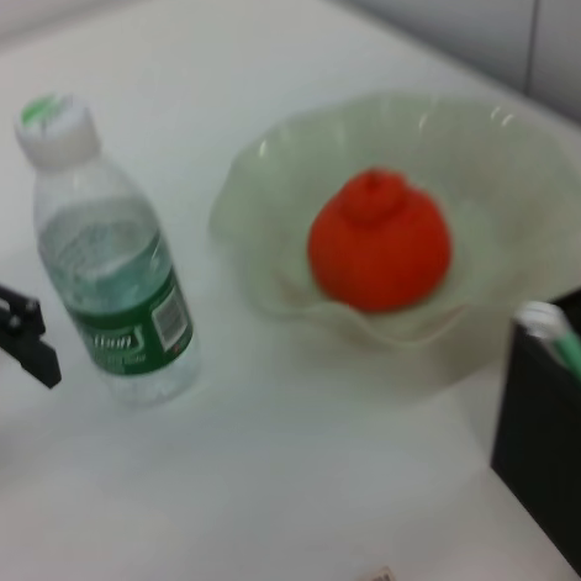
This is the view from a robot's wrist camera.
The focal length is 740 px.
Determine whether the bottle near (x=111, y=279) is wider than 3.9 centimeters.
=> yep
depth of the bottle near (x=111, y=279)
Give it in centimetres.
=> 34.6
